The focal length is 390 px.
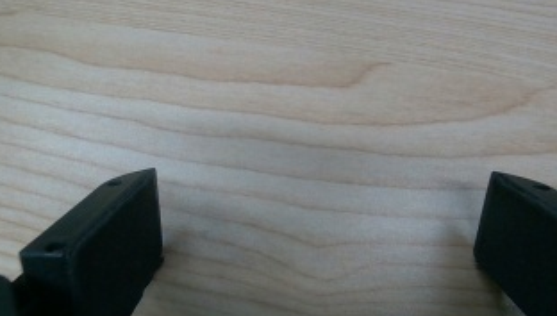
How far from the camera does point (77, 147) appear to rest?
0.383 ft

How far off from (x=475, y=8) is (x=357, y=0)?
0.142 ft

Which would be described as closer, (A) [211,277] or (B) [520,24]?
(A) [211,277]

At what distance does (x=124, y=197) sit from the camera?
74mm

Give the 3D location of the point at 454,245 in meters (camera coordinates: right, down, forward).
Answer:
(0.046, 0.023, 0.101)

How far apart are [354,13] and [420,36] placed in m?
0.025

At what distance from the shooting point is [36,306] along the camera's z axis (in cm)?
5.8

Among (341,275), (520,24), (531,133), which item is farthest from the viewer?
(520,24)

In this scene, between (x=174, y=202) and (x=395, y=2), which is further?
(x=395, y=2)

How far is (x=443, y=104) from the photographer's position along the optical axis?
0.123 m

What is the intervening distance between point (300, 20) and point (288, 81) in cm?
2.9

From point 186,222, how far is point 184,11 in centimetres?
8.3

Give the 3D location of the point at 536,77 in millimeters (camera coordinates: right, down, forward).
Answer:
(85, -26, 128)

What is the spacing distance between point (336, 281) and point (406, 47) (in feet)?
0.277

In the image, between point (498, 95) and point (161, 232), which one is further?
point (498, 95)

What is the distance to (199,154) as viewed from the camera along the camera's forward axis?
0.377ft

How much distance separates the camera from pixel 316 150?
0.378 ft

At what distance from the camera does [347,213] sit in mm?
105

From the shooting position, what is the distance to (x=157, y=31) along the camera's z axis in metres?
0.140

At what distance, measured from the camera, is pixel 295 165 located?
113 mm

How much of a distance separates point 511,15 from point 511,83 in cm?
3.3

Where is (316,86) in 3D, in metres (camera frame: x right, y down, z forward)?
(0.012, -0.023, 0.127)

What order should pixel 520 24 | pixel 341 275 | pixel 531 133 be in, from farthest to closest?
pixel 520 24 > pixel 531 133 > pixel 341 275
